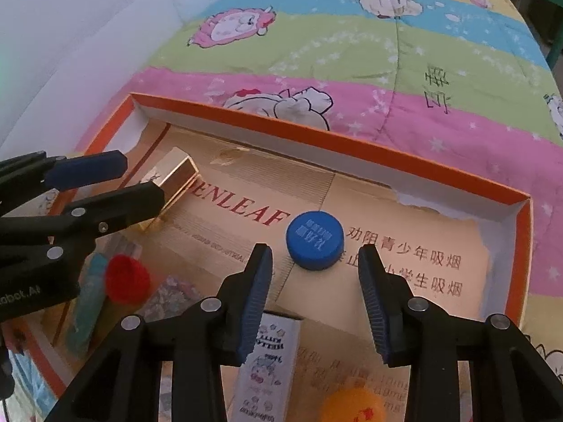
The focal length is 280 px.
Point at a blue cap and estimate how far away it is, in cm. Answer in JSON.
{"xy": [314, 234], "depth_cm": 13.5}
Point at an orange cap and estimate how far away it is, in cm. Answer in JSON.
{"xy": [353, 416], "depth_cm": 8.8}
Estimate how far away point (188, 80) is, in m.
0.244
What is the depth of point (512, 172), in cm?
16.0
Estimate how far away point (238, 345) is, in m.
0.066
